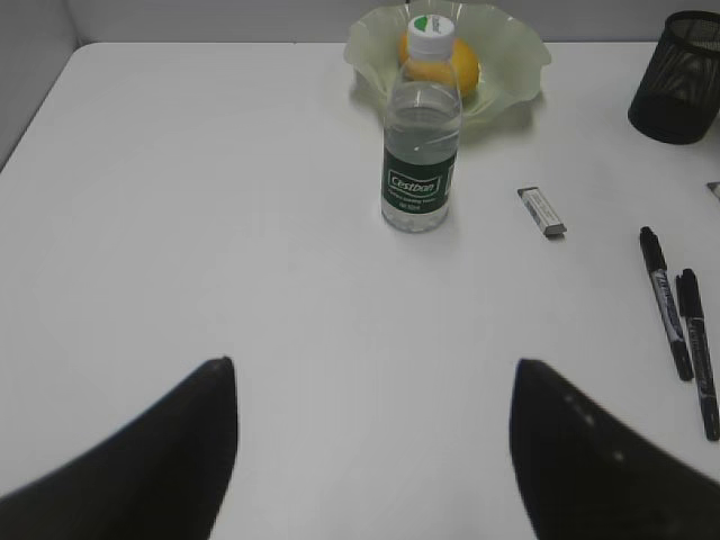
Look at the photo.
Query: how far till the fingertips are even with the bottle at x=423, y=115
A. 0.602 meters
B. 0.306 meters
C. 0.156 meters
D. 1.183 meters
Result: B
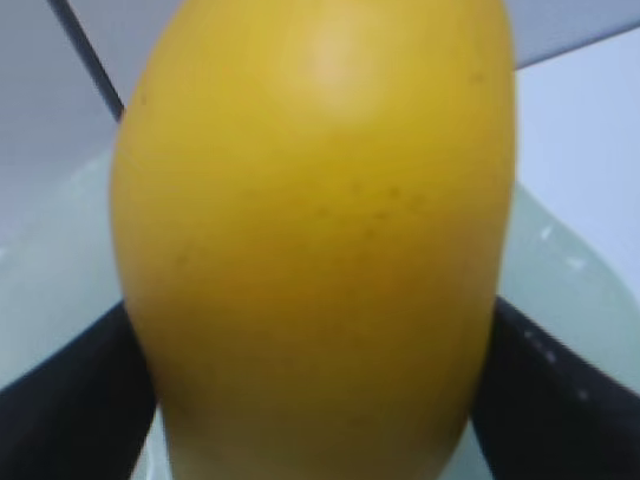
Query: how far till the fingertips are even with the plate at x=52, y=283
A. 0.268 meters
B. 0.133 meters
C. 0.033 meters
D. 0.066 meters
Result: D
